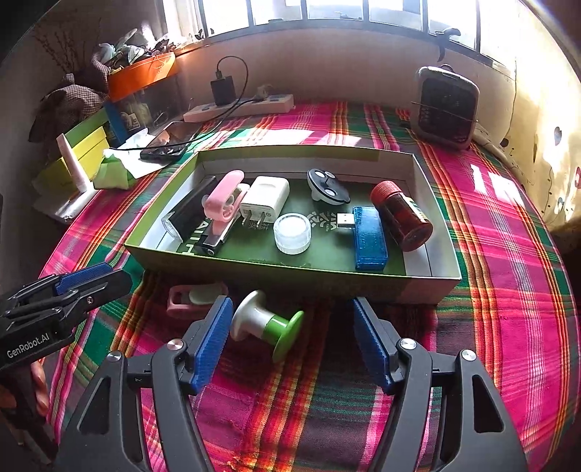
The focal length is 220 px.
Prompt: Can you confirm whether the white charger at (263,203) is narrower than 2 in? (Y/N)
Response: Y

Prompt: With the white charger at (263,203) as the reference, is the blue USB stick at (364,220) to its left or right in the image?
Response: right

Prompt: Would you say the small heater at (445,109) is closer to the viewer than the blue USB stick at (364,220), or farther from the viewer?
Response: farther

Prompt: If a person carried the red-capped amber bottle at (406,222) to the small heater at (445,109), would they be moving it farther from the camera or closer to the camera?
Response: farther

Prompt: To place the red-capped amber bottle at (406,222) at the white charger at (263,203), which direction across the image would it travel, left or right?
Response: left

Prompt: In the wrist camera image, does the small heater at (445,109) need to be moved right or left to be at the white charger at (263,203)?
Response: left

